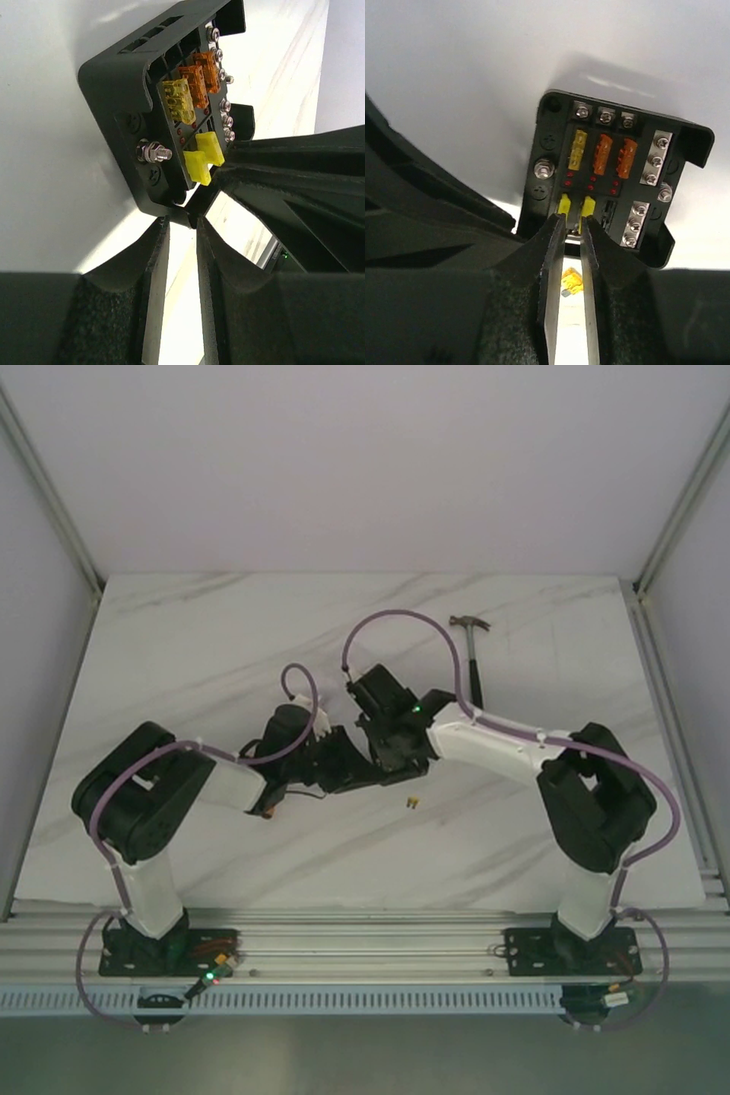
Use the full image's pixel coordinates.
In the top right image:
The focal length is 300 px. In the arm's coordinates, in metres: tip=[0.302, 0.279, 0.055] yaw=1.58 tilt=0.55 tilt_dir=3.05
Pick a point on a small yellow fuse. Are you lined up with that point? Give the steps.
Small yellow fuse: at (572, 281)
Spot straight below the gripper: (566, 213)
Offset right in the image ≈ 0.002 m
Offset up in the image ≈ -0.064 m
Image right, in the arm's axes = (cos(yaw), sin(yaw)) = (cos(1.58), sin(1.58)) = (-0.009, 1.000)
Image up, in the arm's axes = (-sin(yaw), cos(yaw)) = (-1.000, -0.009)
Move = offset right × image right + offset up × image up = 0.002 × (-0.009, 1.000) + (-0.064) × (-1.000, -0.009) = (0.064, 0.003) m
Goal = tip + move = (0.302, 0.279) + (0.064, 0.003) = (0.366, 0.282) m
Length of the move = √(0.064² + 0.003²) = 0.064 m
Lined up (within 0.02 m)? 0.064 ≥ 0.02, so no
